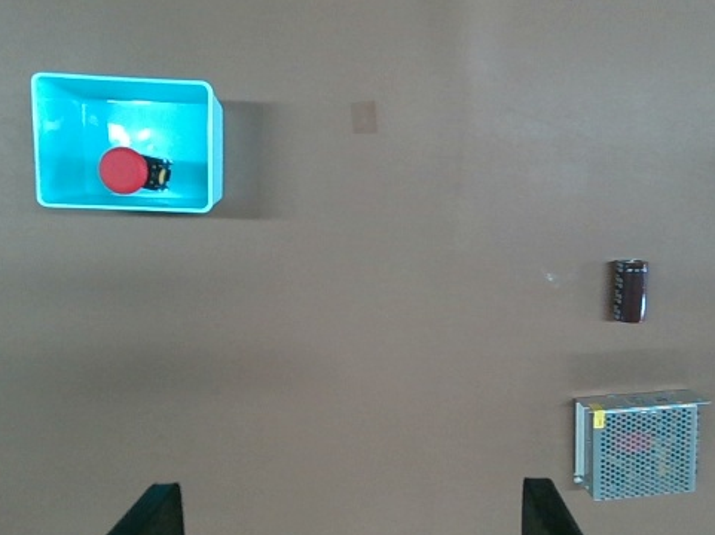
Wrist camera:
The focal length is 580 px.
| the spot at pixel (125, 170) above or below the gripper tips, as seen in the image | Above. |
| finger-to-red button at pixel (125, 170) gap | 40.3 centimeters. |
